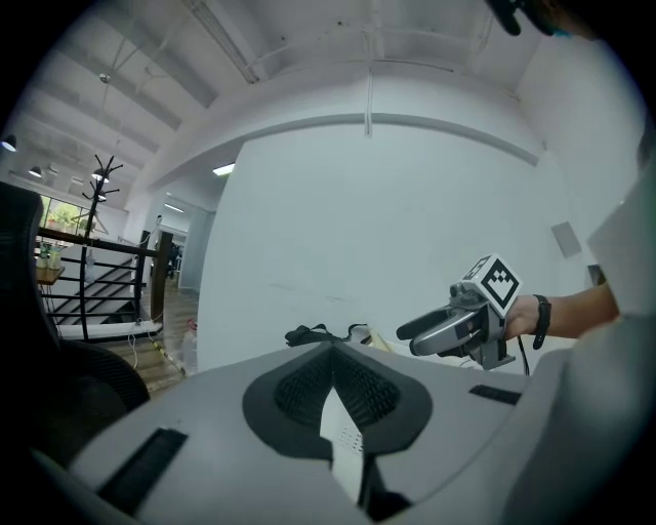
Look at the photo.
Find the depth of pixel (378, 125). 74.8 cm
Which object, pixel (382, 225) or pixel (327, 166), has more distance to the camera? pixel (327, 166)
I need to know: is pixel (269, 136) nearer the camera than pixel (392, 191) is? no
